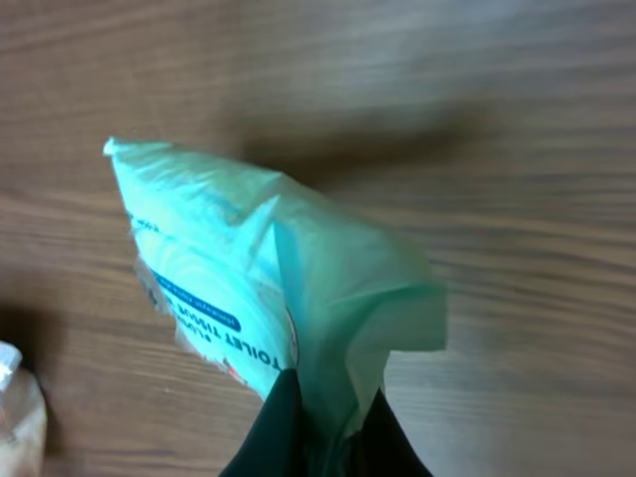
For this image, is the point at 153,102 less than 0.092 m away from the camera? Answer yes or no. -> no
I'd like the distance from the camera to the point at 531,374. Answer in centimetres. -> approximately 18.5 cm
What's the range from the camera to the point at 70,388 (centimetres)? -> approximately 27.5 cm
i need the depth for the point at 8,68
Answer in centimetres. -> approximately 20.6 cm
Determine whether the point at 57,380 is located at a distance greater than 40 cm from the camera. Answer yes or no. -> no
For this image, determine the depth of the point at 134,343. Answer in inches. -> approximately 9.7 in
